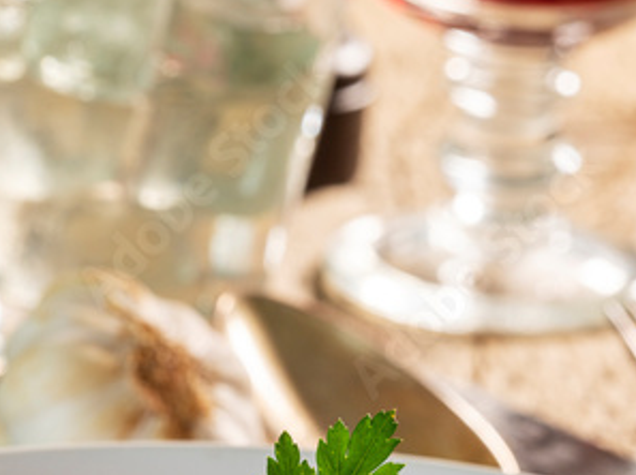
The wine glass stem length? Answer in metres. 0.040 metres
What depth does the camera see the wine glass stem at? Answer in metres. 0.544 metres
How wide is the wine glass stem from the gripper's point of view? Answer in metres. 0.024 metres
